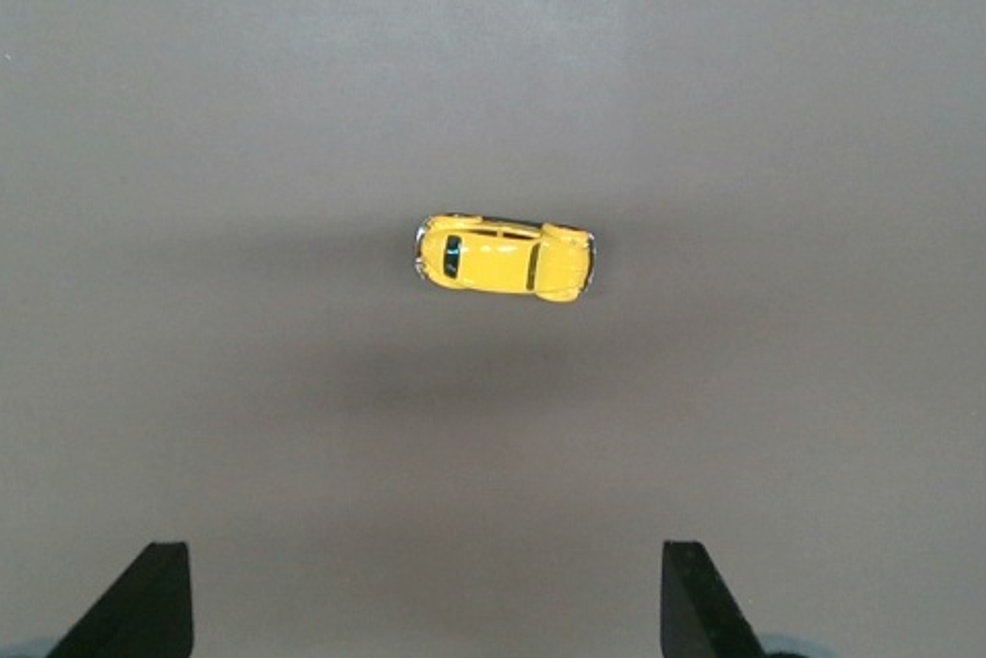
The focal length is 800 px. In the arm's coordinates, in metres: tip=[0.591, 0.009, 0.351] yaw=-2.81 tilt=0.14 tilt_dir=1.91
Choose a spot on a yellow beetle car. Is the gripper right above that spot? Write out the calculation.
Yellow beetle car: pixel (465, 252)
Where the gripper would land: (460, 232)
Gap right in the picture ≈ 0.003 m
Gap up in the picture ≈ -0.012 m
Picture right, in the arm's axes = (cos(yaw), sin(yaw)) = (cos(-2.81), sin(-2.81)) = (-0.946, -0.326)
Picture up, in the arm's axes = (-sin(yaw), cos(yaw)) = (0.326, -0.946)
Move = gap right × picture right + gap up × picture up = 0.003 × (-0.946, -0.326) + (-0.012) × (0.326, -0.946) = (-0.007, 0.010) m
Target = tip + move = (0.591, 0.009) + (-0.007, 0.010) = (0.584, 0.019) m
Distance to move = √((-0.007)² + 0.010²) = 0.012 m
Lined up (within 0.02 m)? 0.012 < 0.02, so yes
